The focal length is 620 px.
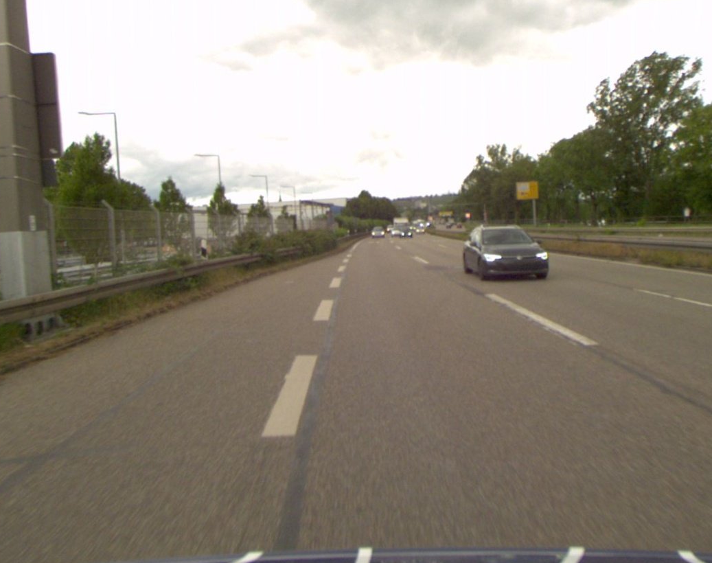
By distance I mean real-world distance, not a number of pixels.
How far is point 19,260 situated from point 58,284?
2393mm

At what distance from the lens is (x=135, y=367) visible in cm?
799

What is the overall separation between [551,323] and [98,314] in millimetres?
7586

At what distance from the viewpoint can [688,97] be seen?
63548 mm

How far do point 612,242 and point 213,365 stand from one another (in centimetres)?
2047

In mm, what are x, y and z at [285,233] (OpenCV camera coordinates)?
(-3360, -2352, 29912)

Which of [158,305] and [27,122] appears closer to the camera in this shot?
[27,122]

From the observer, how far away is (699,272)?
16.5 m

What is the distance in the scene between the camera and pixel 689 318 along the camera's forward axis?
30.9ft

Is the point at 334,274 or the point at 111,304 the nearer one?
the point at 111,304

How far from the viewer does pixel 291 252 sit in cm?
2756

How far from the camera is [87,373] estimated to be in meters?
7.77

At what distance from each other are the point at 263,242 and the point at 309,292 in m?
8.05

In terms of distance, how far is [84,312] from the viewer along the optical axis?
1049 cm

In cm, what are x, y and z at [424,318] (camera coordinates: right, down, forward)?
(113, 58, 1036)

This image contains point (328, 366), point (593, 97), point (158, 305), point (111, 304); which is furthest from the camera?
point (593, 97)

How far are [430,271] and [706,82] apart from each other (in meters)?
60.8

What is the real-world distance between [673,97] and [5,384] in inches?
2679

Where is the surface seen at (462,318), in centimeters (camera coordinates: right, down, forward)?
(171, 57, 1010)

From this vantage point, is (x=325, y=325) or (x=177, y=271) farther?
(x=177, y=271)

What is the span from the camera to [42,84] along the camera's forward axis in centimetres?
926

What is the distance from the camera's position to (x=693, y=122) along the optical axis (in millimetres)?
56254

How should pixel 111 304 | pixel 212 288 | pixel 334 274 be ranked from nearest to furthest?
1. pixel 111 304
2. pixel 212 288
3. pixel 334 274
